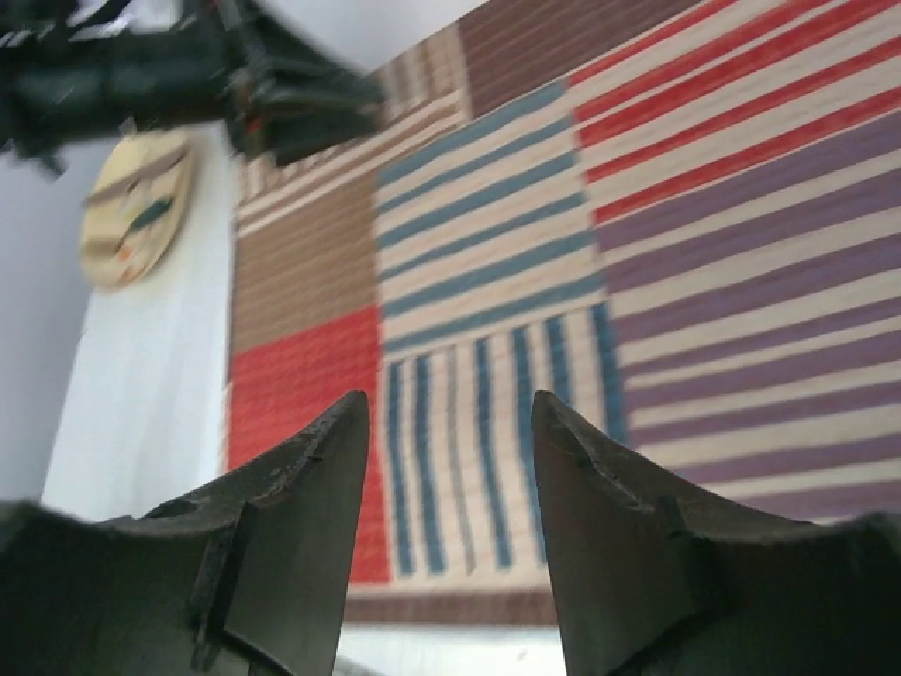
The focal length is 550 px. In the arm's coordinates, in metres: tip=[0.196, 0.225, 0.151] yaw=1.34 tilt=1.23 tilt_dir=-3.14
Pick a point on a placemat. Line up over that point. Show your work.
Placemat: at (617, 204)
Spot straight below the gripper: (612, 437)
Offset right in the picture ≈ 0.013 m
Offset up in the picture ≈ 0.121 m
Picture right, in the arm's axes = (cos(yaw), sin(yaw)) = (cos(1.34), sin(1.34)) = (0.229, 0.973)
Picture up, in the arm's axes = (-sin(yaw), cos(yaw)) = (-0.973, 0.229)
Move = offset right × picture right + offset up × picture up = 0.013 × (0.229, 0.973) + 0.121 × (-0.973, 0.229) = (-0.115, 0.040) m
New position = tip + move = (0.196, 0.225) + (-0.115, 0.040) = (0.081, 0.265) m
Length of the move = √((-0.115)² + 0.040²) = 0.122 m
Lined up before the move (within 0.02 m)? 0.122 ≥ 0.02, so no
